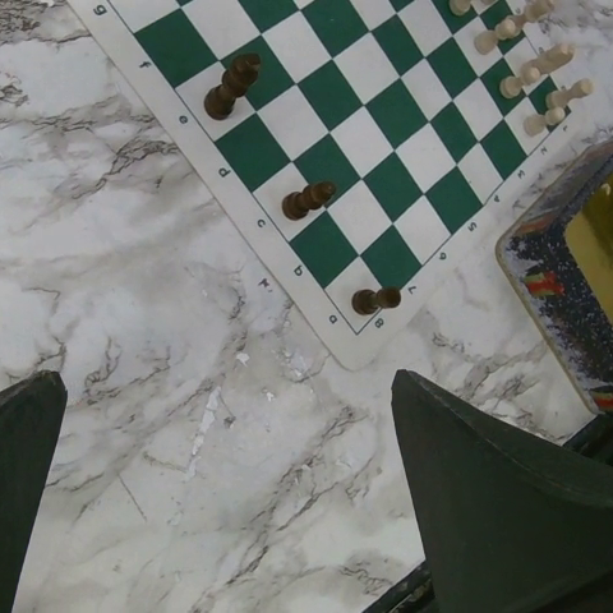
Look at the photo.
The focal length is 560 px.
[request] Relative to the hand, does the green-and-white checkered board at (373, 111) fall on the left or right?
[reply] right
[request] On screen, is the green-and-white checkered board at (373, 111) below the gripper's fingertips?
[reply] nope
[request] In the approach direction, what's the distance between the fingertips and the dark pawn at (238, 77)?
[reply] roughly 198 mm
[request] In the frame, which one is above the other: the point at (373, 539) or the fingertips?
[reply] the fingertips
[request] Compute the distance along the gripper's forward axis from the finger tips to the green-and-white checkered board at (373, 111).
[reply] roughly 266 mm
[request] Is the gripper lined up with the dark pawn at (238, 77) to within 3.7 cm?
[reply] yep
